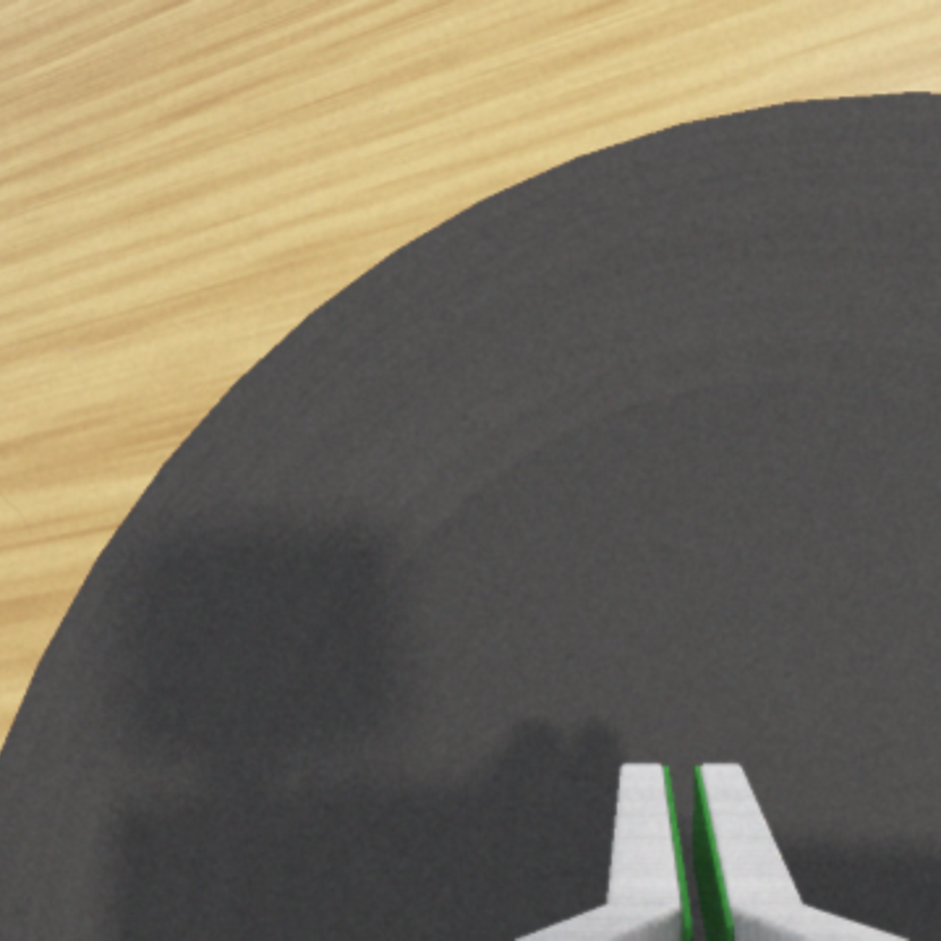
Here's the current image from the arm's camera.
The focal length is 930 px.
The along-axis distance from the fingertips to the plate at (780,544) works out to 57 millimeters.
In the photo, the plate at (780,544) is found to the right of the gripper.
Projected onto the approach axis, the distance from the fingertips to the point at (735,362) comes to 85 millimeters.
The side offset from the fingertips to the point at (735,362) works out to 18 millimeters to the right.
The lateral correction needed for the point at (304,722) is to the left.
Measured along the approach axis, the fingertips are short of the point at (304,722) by 63 millimeters.
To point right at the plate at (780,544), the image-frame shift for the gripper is up.
